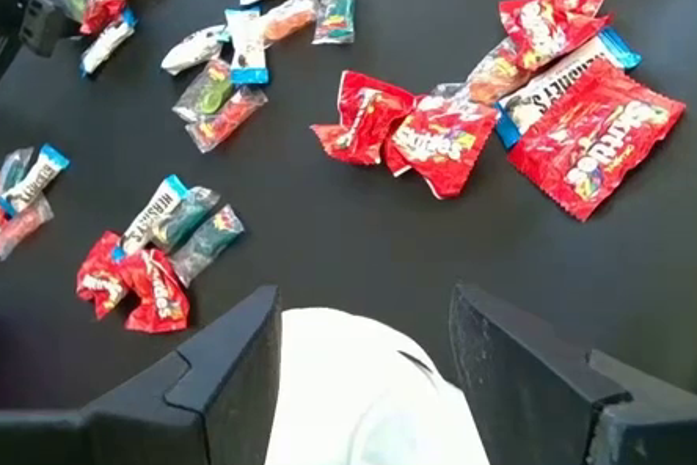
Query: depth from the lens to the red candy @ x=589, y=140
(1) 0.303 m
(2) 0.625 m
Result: 1
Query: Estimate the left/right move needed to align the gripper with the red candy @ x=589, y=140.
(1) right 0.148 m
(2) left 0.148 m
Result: 1
